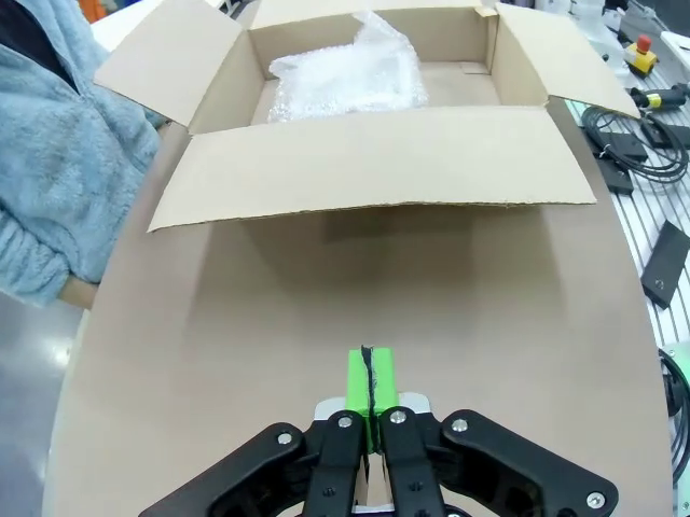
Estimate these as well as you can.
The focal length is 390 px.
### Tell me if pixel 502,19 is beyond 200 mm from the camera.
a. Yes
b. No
a

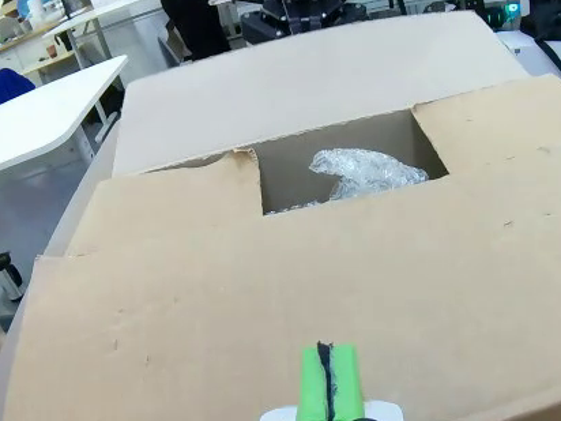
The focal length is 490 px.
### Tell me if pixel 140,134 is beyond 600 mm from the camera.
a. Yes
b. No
b

